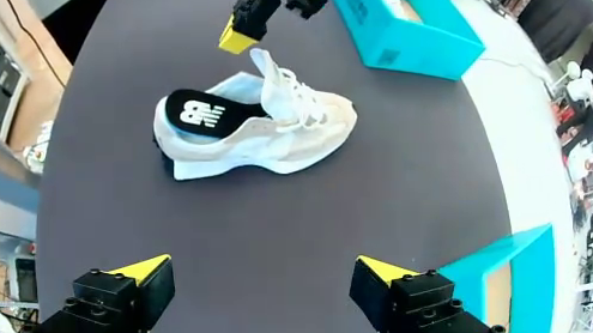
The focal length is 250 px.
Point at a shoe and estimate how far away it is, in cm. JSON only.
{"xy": [270, 122], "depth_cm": 28.3}
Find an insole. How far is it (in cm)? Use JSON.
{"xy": [195, 113], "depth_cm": 27.9}
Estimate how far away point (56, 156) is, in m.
0.350
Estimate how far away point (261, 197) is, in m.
0.356
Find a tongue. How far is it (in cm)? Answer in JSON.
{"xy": [276, 92], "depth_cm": 27.3}
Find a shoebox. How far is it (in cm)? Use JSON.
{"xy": [437, 44], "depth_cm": 38.1}
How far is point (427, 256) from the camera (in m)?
0.337
